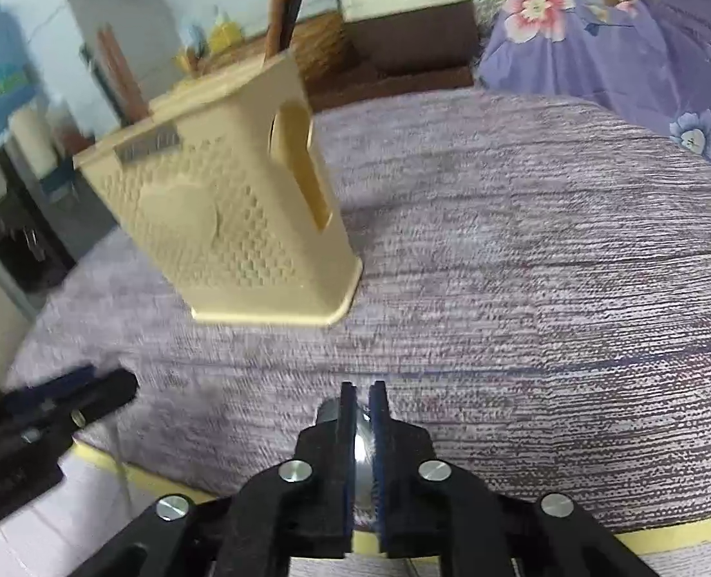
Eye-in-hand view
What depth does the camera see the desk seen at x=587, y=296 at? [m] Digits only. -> 0.201
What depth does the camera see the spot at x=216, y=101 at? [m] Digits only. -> 0.145
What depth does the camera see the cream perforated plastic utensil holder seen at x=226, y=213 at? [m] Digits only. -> 0.196
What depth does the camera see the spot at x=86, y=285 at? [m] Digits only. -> 0.409
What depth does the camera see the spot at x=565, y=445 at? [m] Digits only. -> 0.149
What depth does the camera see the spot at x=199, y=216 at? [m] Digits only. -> 0.201
